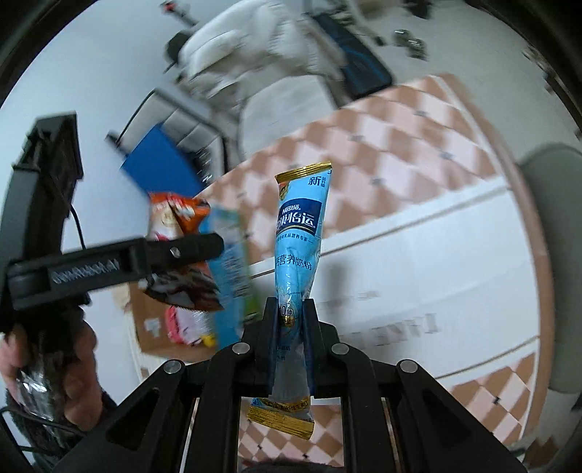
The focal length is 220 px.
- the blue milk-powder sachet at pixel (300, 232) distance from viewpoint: 0.134 metres
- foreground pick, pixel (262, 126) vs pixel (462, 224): Pixel (462, 224)
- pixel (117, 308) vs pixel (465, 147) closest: Pixel (465, 147)
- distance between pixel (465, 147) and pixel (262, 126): 0.757 metres
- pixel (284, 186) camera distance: 0.152 metres
